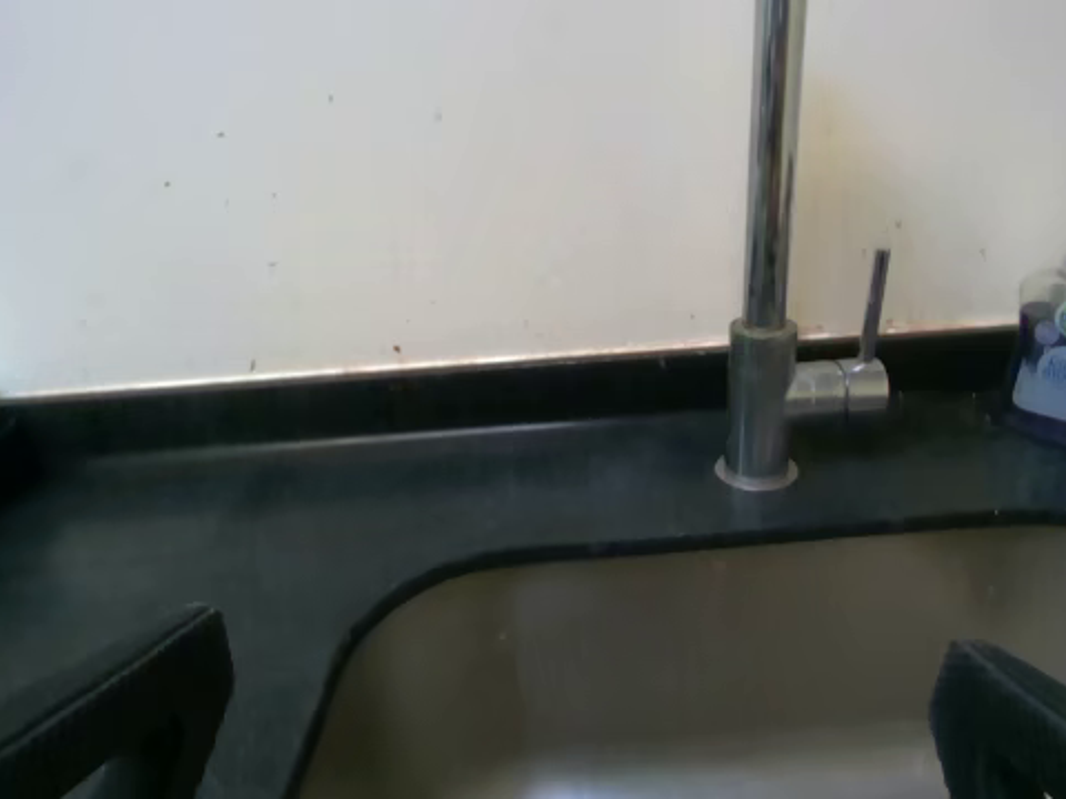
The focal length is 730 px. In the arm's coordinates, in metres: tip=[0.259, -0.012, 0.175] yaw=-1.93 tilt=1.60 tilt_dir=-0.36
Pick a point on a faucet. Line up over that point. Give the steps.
Faucet: pixel (785, 389)
Going straight down, the gripper lands: below the picture
Gap right in the picture ~ 0.100 m
Gap up in the picture ~ 0.307 m
Picture right, in the arm's axes = (cos(yaw), sin(yaw)) = (cos(-1.93), sin(-1.93)) = (-0.352, -0.936)
Picture up, in the arm's axes = (-sin(yaw), cos(yaw)) = (0.936, -0.352)
Move = gap right * picture right + gap up * picture up = 0.100 * (-0.352, -0.936) + 0.307 * (0.936, -0.352) = (0.252, -0.202) m
Target = tip + move = (0.259, -0.012) + (0.252, -0.202) = (0.511, -0.214) m
Length of the move = sqrt(0.252**2 + (-0.202)**2) = 0.323 m
Lined up to begin with (within 0.02 m)? 0.323 >= 0.02, so no
